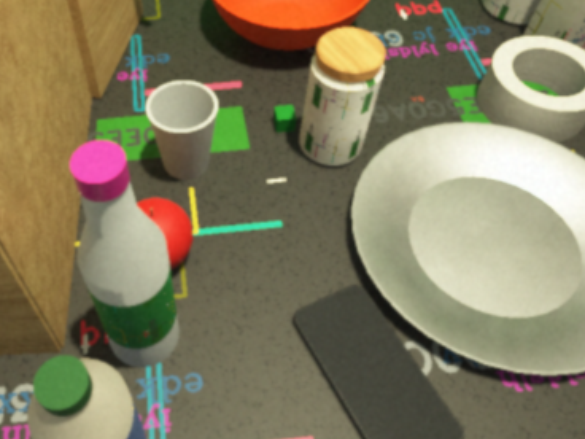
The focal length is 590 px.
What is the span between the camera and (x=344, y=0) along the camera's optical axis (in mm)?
736

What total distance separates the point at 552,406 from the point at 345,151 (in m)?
0.279

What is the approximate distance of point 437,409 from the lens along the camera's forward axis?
47.8 centimetres

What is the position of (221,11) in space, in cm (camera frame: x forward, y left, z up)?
(65.7, 8.1, 23.7)

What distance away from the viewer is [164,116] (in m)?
0.568

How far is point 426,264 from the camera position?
0.557m

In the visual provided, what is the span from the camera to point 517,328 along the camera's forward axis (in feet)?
1.727

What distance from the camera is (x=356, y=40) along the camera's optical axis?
533 millimetres

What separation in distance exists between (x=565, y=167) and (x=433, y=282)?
0.193 m

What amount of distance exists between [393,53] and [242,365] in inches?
16.97

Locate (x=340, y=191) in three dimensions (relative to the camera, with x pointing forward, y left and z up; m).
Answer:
(0.600, -0.047, 0.028)

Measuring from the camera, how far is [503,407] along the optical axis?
494 millimetres

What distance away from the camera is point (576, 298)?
21.72 inches
